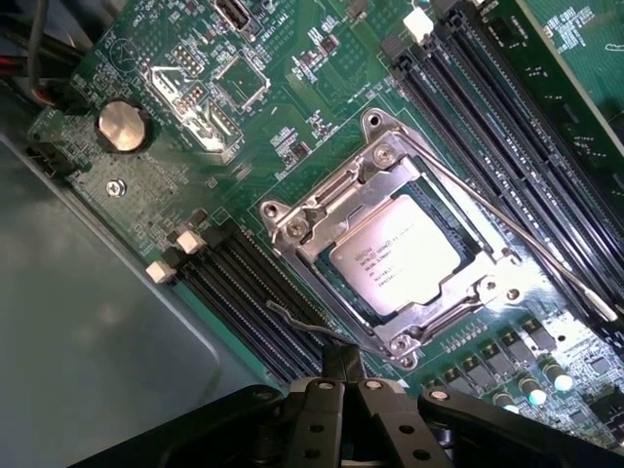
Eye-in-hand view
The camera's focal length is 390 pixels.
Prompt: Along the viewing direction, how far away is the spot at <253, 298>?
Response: 17.6 cm

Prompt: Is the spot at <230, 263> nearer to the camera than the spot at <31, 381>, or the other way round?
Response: the spot at <230, 263>

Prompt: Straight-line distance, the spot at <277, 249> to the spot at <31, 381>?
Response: 15.2 cm

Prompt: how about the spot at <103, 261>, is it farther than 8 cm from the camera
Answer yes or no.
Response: yes

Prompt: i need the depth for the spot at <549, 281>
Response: 16.2 cm

